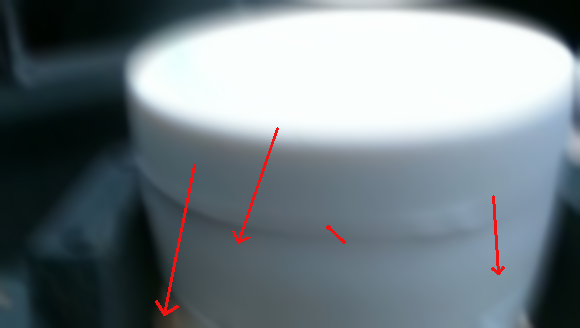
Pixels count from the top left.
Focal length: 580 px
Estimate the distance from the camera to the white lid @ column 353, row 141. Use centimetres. 5.6
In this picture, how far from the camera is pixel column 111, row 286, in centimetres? 7.3
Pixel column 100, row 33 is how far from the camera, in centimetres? 180.7
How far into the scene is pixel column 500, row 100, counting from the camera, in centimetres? 6.2
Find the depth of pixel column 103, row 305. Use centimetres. 7.3
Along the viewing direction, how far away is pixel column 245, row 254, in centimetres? 6.4
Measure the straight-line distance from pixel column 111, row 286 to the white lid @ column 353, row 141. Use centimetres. 3.8
